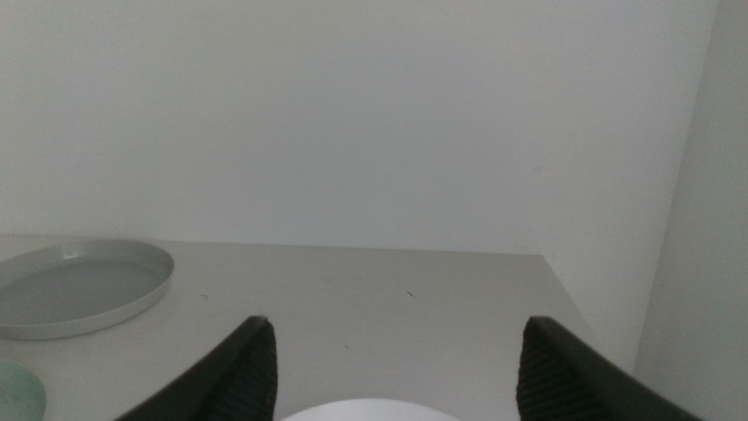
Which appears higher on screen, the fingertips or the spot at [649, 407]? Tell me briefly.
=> The fingertips are higher in the image.
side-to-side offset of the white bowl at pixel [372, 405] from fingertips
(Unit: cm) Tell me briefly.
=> Looks like 0.6 centimeters left.
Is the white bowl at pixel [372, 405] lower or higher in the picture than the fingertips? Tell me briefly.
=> The white bowl at pixel [372, 405] is lower in the picture.
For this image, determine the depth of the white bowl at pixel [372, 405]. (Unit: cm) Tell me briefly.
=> Somewhere near 35.6 centimeters.
